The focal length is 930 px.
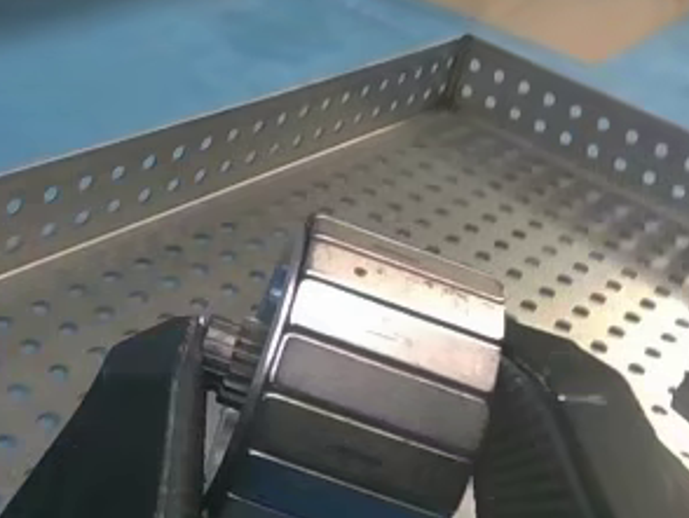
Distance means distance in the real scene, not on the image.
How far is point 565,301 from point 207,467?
28.0cm

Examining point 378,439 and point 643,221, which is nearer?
point 378,439

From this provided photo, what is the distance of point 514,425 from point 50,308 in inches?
8.93

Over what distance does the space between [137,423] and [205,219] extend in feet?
0.906

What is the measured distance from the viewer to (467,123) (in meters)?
0.475

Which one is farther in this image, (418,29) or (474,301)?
(418,29)

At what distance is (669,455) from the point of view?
74 mm

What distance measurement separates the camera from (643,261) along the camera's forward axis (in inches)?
15.39

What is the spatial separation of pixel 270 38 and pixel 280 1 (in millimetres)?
66

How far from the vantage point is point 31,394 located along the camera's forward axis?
0.819ft

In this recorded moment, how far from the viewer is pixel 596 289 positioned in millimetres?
368

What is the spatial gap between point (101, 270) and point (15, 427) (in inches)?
3.12

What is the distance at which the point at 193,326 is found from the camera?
0.090 metres

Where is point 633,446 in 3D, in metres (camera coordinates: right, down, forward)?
(0.022, 0.015, 0.074)

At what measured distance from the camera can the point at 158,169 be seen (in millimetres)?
338

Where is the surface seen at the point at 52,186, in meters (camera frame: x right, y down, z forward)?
(-0.097, -0.024, 0.302)

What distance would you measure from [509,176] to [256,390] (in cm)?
35.8

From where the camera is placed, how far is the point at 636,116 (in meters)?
0.435

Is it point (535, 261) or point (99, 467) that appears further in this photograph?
point (535, 261)

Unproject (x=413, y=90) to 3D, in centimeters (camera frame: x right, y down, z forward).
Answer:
(3.3, -8.1, 45.7)

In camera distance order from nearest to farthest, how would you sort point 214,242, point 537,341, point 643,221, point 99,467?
point 99,467 → point 537,341 → point 214,242 → point 643,221

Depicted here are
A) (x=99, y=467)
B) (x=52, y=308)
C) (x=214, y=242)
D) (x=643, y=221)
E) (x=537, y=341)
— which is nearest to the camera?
(x=99, y=467)

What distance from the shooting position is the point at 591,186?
1.437ft
